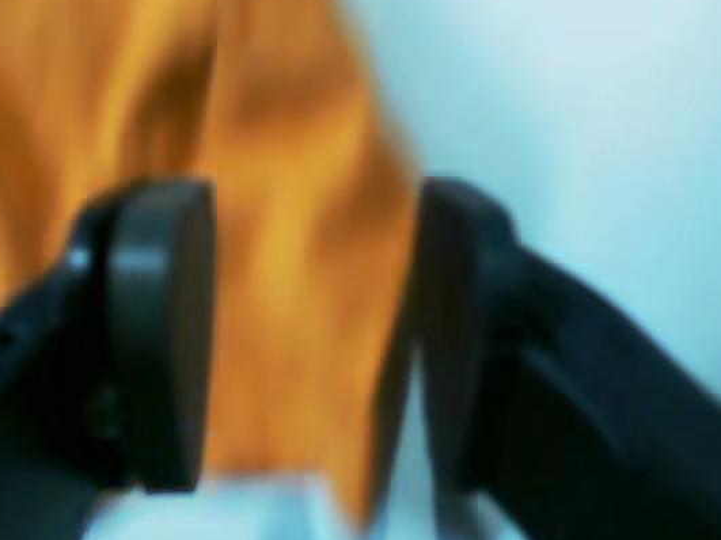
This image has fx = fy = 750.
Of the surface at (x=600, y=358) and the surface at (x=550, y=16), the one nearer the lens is the surface at (x=600, y=358).
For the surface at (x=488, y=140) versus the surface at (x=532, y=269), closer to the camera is the surface at (x=532, y=269).
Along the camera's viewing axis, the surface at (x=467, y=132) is 18cm out.
